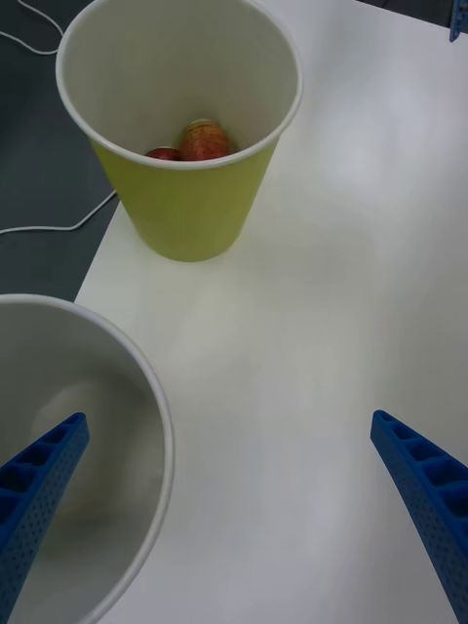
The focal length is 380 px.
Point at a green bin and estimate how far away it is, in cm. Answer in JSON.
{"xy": [185, 209], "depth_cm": 36.4}
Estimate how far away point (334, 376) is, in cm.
49.4
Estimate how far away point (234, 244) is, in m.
0.540
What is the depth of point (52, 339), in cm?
33.5
